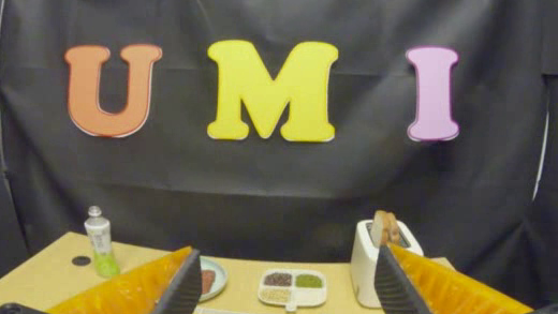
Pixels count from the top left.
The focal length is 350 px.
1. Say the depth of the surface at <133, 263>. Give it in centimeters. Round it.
83
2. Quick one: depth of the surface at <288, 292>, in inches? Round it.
29
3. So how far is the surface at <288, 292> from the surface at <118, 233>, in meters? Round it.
0.57
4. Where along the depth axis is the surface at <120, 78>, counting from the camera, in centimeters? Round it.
89
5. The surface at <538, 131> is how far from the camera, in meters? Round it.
0.88
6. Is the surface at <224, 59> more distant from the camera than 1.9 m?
No.
